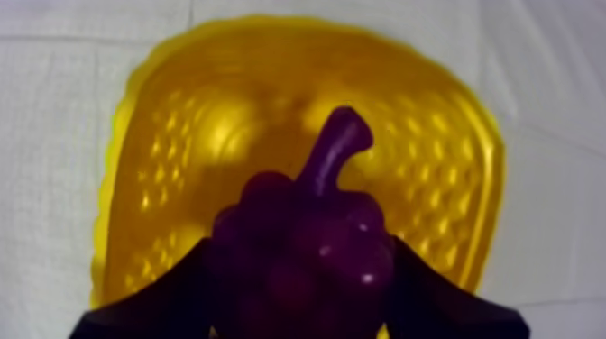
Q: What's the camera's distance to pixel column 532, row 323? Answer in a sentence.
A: Its depth is about 0.289 m.
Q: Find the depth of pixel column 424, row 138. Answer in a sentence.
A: Pixel column 424, row 138 sits about 0.194 m away.
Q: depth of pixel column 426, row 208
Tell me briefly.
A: Maybe 0.200 m.
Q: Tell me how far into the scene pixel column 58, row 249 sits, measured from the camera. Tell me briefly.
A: 0.219 m or so.
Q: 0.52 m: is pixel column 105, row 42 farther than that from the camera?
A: No.
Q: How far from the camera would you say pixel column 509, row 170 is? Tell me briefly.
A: Roughly 0.269 m from the viewpoint.
